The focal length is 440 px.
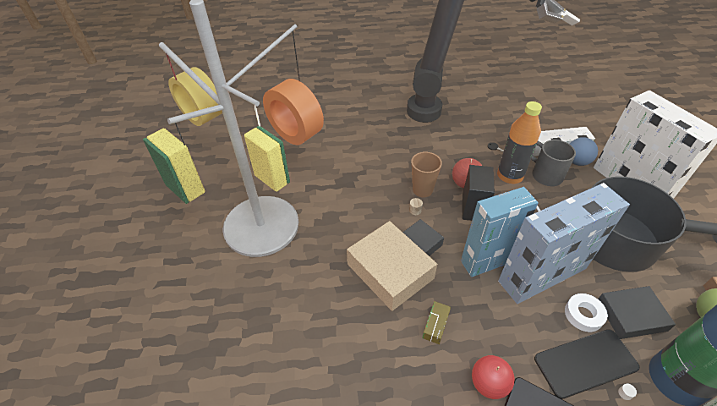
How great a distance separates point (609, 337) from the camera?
2.472ft

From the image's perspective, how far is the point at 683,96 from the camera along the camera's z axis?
4.020ft

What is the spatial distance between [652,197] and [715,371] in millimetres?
385

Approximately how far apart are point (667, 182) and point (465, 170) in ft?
1.321

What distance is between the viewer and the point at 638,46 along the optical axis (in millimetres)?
1408

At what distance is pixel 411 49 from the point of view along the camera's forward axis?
141.5 cm

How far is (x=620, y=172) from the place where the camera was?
3.218 ft

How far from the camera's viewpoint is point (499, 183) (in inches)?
39.85

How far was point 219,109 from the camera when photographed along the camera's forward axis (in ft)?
2.265

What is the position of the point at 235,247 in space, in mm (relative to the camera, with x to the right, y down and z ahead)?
(-249, 90, 885)

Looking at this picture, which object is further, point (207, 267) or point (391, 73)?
point (391, 73)

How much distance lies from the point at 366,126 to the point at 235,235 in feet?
1.514

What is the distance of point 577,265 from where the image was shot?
0.811m

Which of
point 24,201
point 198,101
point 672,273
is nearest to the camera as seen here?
point 198,101

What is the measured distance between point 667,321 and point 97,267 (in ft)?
3.485

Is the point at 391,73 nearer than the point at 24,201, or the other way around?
the point at 24,201

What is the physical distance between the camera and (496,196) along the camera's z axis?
2.437 ft

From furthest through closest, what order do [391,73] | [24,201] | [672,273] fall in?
[391,73]
[24,201]
[672,273]

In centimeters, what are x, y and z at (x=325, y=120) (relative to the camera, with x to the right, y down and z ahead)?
(-8.8, -22.2, 117.7)

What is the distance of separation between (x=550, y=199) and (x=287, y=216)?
0.582 meters

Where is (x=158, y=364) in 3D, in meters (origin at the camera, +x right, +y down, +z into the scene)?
(-0.340, 0.274, 0.742)

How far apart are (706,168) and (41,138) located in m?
1.662

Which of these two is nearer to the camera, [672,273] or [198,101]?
[198,101]
